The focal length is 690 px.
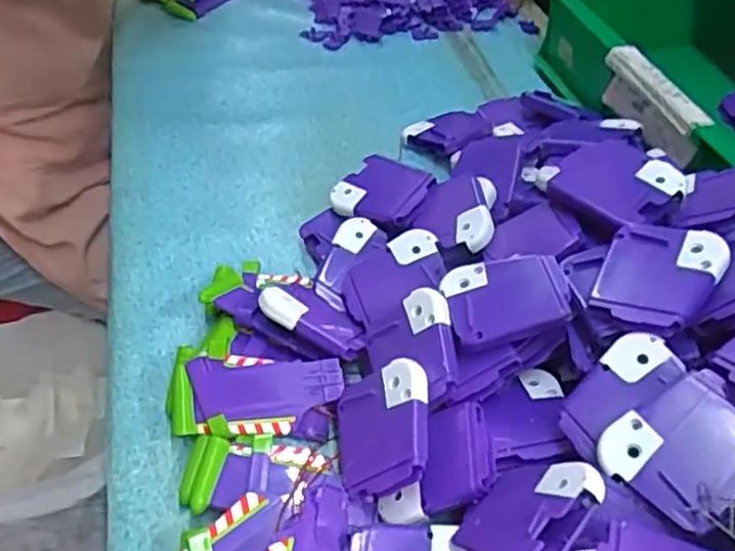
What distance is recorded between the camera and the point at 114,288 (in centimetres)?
44.6

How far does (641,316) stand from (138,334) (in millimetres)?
283

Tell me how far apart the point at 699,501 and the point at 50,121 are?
0.643m

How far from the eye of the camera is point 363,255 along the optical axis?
1.386 feet

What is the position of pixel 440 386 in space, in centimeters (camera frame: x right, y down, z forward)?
(3.6, 5.5, 34.4)

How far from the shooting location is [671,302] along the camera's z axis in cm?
32.2

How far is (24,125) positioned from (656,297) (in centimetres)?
60.5

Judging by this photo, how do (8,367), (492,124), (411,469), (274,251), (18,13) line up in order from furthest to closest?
(8,367) > (18,13) > (492,124) > (274,251) > (411,469)

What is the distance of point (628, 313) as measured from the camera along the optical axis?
326mm

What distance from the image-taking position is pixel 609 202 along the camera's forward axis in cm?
37.4

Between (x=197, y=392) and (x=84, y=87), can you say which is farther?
(x=84, y=87)

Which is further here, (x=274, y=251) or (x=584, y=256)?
(x=274, y=251)

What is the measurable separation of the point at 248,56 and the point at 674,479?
507 millimetres

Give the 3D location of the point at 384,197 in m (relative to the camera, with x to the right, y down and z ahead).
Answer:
(0.011, -0.051, 0.449)

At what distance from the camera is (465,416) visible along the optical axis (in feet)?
1.129

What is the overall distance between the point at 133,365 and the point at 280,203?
6.37 inches

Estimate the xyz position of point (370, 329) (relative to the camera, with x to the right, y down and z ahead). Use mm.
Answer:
(1, 30, 387)

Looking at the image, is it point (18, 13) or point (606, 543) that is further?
point (18, 13)

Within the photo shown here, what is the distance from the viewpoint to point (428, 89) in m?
0.575

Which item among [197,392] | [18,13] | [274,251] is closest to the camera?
[197,392]

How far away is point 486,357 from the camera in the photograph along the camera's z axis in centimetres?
35.1

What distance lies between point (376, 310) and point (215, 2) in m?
0.462

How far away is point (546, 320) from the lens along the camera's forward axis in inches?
13.58
